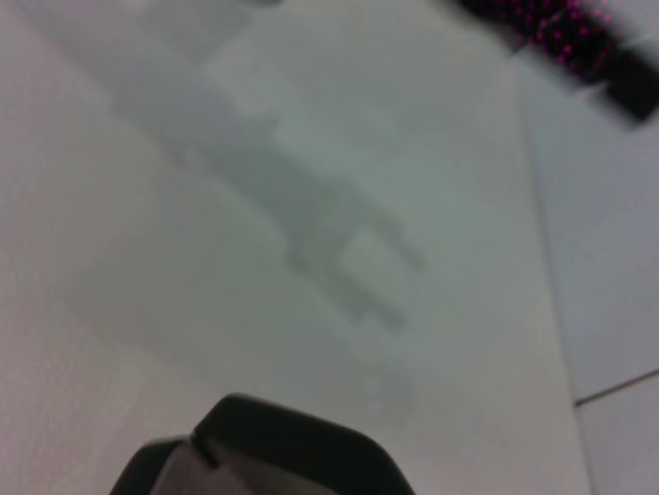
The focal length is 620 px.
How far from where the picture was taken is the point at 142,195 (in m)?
0.325

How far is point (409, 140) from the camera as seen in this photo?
507 millimetres

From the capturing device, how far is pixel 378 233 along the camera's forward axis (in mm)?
424

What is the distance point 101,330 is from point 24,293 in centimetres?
3.5

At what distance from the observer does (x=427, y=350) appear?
15.56 inches

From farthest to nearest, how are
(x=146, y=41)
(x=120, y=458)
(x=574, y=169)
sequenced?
1. (x=574, y=169)
2. (x=146, y=41)
3. (x=120, y=458)

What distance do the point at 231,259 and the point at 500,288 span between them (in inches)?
9.03

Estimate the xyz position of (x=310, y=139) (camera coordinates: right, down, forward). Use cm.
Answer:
(-1.8, -7.6, 43.1)

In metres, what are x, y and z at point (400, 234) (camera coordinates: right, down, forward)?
(0.045, -0.010, 0.438)

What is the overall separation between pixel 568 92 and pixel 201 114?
34.5 cm

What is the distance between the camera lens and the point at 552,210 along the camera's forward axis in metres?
0.525

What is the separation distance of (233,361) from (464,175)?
29.6 centimetres

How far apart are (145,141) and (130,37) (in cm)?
7.4

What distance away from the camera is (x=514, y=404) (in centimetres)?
41.7

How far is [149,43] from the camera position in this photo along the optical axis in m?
0.379

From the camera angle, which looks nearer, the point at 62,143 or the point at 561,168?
the point at 62,143

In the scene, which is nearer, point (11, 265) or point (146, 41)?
point (11, 265)

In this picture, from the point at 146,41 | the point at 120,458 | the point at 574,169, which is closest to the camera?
the point at 120,458

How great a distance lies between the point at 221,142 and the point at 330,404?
167 mm

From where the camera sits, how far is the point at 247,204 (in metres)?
0.366

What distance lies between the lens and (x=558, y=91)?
569 millimetres

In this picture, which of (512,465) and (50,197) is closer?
(50,197)

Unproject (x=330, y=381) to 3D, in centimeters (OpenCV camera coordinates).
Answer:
(-0.4, 7.2, 33.9)
